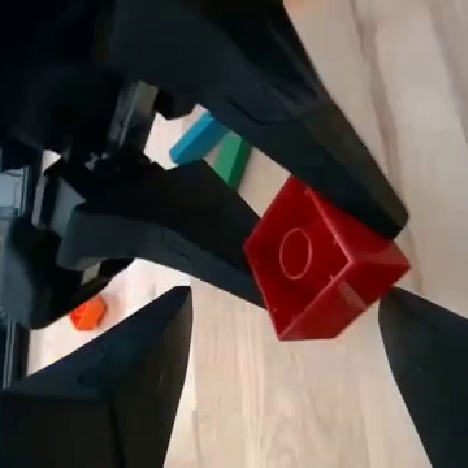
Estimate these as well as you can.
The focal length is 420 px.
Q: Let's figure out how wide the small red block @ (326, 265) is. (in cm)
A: ~3.4 cm.
